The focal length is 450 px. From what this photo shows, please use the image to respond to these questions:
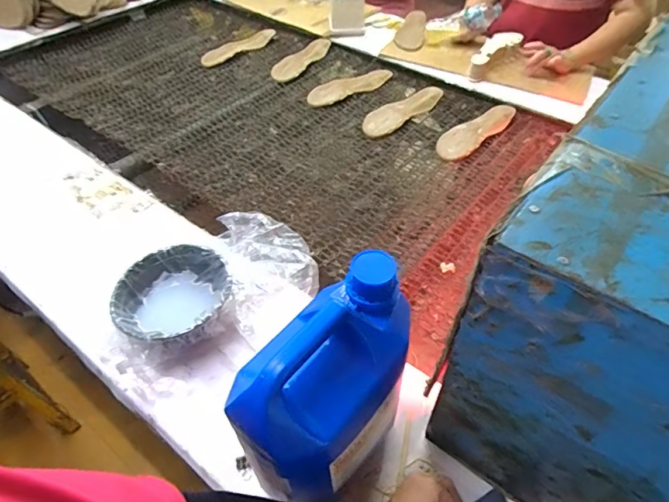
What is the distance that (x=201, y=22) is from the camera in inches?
61.42

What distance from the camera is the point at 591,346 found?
0.311m

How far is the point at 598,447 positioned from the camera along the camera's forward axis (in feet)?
1.209

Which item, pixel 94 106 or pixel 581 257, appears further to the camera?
pixel 94 106

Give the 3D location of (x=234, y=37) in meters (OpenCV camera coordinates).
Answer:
(-0.322, -0.689, 1.466)

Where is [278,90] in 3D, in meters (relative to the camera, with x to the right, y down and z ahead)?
(-0.149, -0.430, 1.219)

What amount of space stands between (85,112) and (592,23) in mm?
1378

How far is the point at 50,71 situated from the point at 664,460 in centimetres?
159.2

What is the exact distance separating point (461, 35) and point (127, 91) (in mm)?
953

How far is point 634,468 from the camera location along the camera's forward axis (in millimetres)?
356

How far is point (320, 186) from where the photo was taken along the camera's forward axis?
967mm

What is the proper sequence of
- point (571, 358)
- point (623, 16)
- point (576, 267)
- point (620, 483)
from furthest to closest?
point (623, 16)
point (620, 483)
point (571, 358)
point (576, 267)

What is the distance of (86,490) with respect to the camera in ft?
0.871

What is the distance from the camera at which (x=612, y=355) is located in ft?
0.999

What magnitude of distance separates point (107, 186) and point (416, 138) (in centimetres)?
68.1

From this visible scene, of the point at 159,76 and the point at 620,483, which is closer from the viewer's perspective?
the point at 620,483

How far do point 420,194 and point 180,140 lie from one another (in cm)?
56.9

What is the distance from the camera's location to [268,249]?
71.3 cm

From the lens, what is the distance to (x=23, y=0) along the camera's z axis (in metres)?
1.278

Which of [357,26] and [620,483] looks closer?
[620,483]

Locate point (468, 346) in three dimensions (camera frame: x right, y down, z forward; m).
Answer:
(0.120, 0.086, 0.403)

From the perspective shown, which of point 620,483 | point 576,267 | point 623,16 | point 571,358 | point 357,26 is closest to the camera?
point 576,267

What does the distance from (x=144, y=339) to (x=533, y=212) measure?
1.633ft
